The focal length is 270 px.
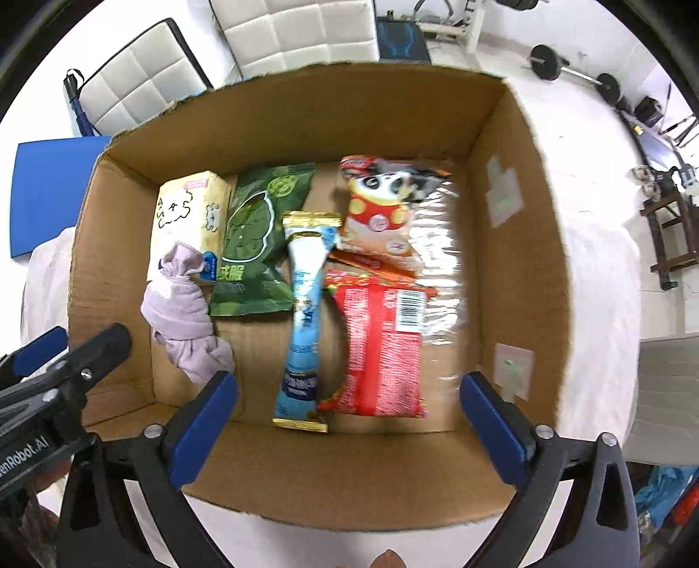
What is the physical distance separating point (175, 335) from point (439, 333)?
18.1cm

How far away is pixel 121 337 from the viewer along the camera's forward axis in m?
0.16

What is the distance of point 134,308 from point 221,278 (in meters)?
0.10

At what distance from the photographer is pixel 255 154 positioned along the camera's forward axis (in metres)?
0.17

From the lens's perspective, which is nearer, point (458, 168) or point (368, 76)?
point (368, 76)

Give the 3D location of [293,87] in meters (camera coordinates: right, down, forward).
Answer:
(-0.029, -0.107, 0.105)

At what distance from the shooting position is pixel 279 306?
0.17 metres

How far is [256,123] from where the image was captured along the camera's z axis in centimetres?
13.2

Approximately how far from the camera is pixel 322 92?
0.11 meters

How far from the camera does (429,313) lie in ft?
0.61

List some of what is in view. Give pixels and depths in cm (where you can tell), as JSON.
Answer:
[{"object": "knotted lilac cloth", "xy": [184, 323]}, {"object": "green snack bag", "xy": [254, 245], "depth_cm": 16.9}, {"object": "red snack bag", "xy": [385, 350]}, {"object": "panda snack bag", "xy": [385, 210], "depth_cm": 16.0}, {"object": "open cardboard box", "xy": [516, 184]}, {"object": "yellow tissue pack", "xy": [184, 219], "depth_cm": 15.8}]

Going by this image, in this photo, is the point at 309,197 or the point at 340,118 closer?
the point at 340,118

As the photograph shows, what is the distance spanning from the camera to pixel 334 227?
0.548 feet

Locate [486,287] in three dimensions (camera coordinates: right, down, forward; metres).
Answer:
(0.097, -0.006, 0.173)

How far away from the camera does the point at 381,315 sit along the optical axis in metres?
0.16

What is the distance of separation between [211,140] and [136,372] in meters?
0.20

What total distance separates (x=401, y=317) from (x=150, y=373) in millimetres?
228

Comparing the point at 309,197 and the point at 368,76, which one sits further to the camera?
the point at 309,197
